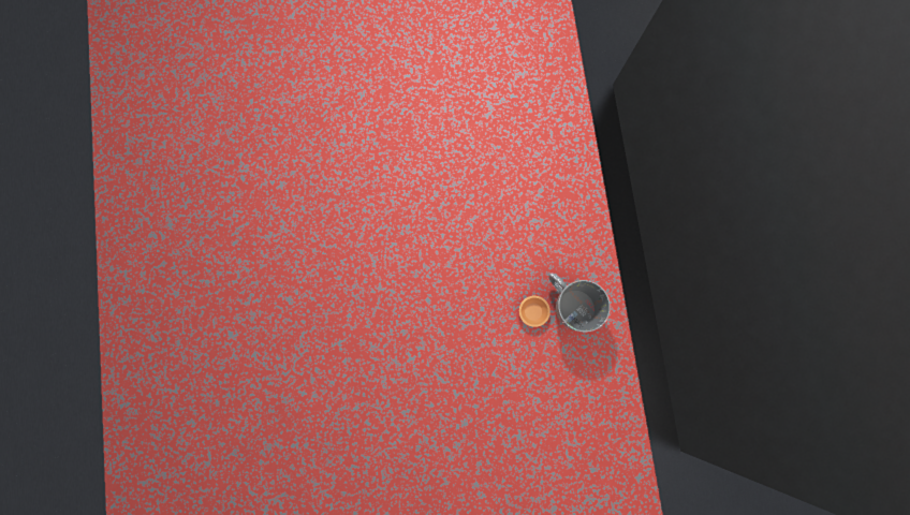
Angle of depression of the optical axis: 81°
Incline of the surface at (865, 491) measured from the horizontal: 90°
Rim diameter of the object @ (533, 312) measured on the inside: 1.9 in
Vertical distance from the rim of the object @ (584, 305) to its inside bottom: 2.9 in
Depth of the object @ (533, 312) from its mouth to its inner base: 0.6 in
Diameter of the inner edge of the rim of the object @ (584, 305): 3.4 in
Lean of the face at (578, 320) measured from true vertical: 89°
